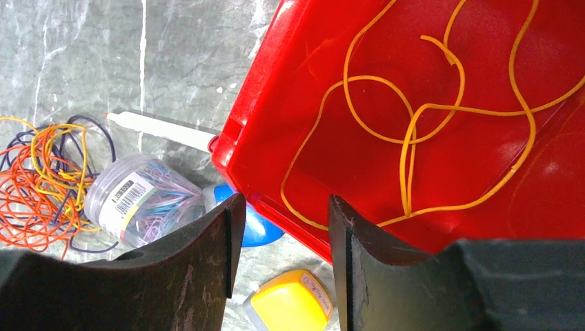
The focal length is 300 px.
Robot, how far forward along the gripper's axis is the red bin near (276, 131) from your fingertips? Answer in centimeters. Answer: I'd say 1.6cm.
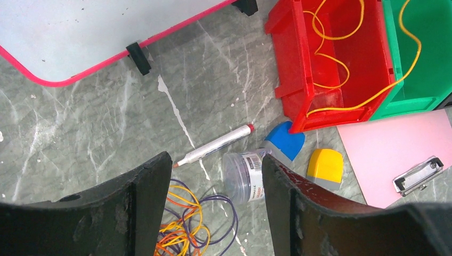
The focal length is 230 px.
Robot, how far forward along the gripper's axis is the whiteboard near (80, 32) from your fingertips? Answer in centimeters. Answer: I'd say 12.2cm.
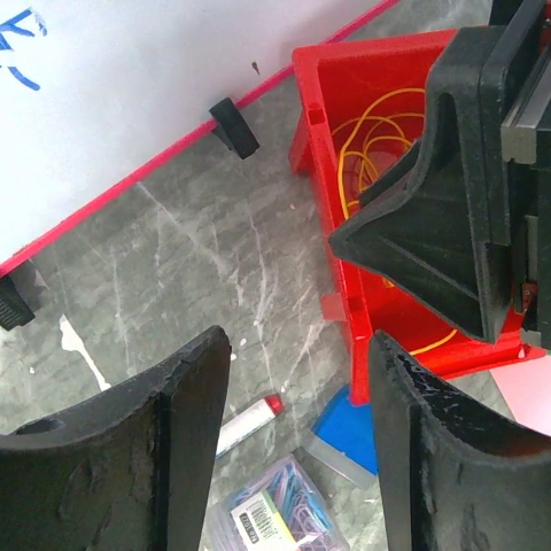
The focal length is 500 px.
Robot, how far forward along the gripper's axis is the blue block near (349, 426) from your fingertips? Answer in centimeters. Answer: I'd say 3.1cm.
